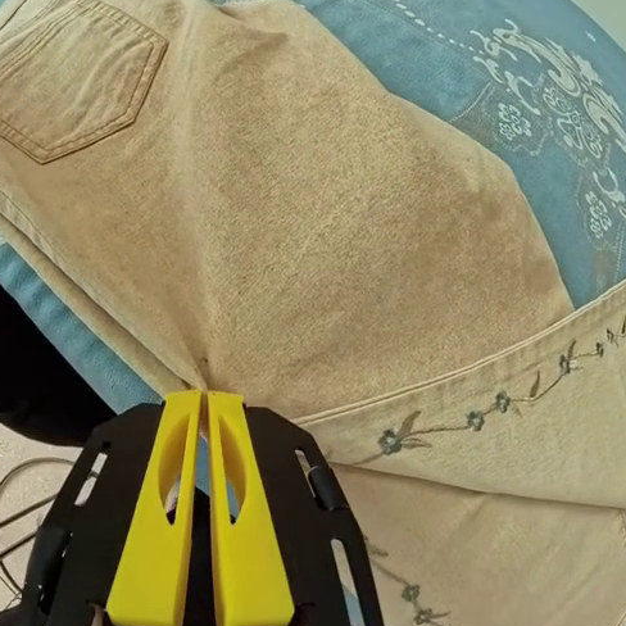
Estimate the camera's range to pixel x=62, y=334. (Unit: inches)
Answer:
6.7
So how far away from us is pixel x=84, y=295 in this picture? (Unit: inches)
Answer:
6.2
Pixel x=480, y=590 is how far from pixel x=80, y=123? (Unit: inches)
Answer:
14.6
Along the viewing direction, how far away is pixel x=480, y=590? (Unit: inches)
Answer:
6.3
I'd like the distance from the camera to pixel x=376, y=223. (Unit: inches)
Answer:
6.9
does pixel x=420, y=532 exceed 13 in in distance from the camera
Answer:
no
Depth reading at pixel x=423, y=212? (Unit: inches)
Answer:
7.0
